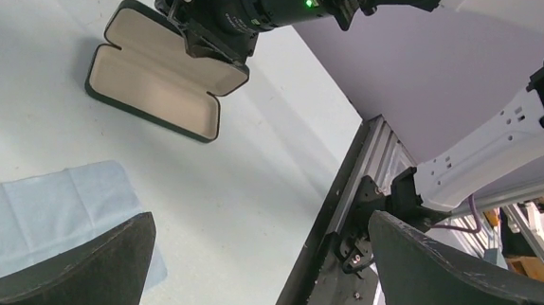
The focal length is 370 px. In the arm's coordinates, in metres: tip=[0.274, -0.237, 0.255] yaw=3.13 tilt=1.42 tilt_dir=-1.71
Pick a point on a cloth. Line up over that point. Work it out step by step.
Cloth: pixel (25, 222)
Where the gripper would land: (80, 294)
Error right in the image ≈ -0.057 m
Error up in the image ≈ 0.052 m
Image right, in the arm's axes = (cos(yaw), sin(yaw)) = (cos(3.13), sin(3.13)) = (-1.000, 0.012)
Image up, in the arm's axes = (-sin(yaw), cos(yaw)) = (-0.012, -1.000)
Move = error right × image right + error up × image up = -0.057 × (-1.000, 0.012) + 0.052 × (-0.012, -1.000) = (0.056, -0.053) m
New position = tip + move = (0.274, -0.237) + (0.056, -0.053) = (0.330, -0.290) m
Distance to move = √(0.056² + (-0.053)²) = 0.077 m
Lined up to begin with (within 0.02 m)? 0.077 ≥ 0.02, so no
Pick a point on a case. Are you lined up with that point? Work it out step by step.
Case: pixel (144, 75)
Where the gripper would land: (80, 294)
Error right in the image ≈ 0.017 m
Error up in the image ≈ 0.255 m
Image right, in the arm's axes = (cos(yaw), sin(yaw)) = (cos(3.13), sin(3.13)) = (-1.000, 0.012)
Image up, in the arm's axes = (-sin(yaw), cos(yaw)) = (-0.012, -1.000)
Move = error right × image right + error up × image up = 0.017 × (-1.000, 0.012) + 0.255 × (-0.012, -1.000) = (-0.020, -0.255) m
New position = tip + move = (0.274, -0.237) + (-0.020, -0.255) = (0.254, -0.492) m
Distance to move = √((-0.020)² + (-0.255)²) = 0.256 m
Lined up (within 0.02 m)? 0.256 ≥ 0.02, so no
